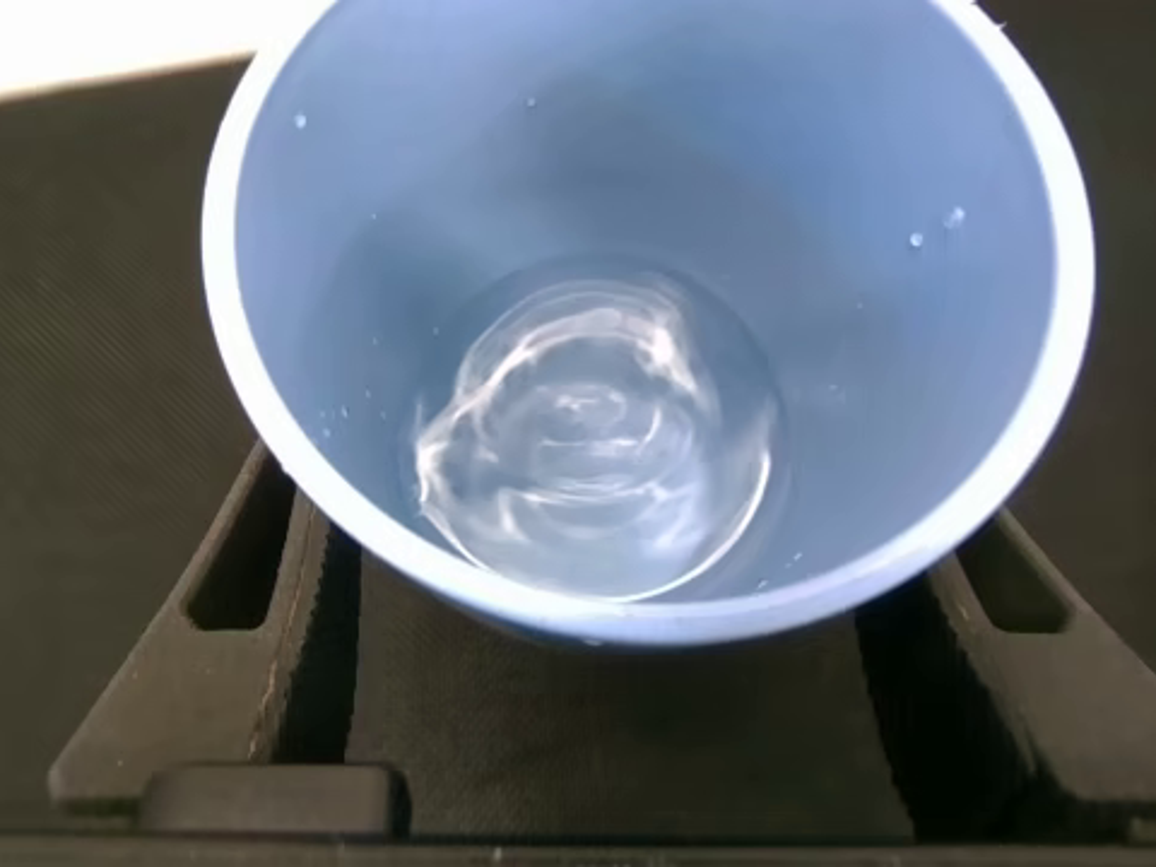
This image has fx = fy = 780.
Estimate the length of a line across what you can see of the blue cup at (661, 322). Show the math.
Physical span ~ 8.2 cm
Edges: (215, 322), (1087, 322)
Span in the image = 1087 - 215 = 872 px
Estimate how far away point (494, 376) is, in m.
0.150
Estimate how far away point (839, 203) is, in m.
0.109
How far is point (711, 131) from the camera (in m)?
0.115
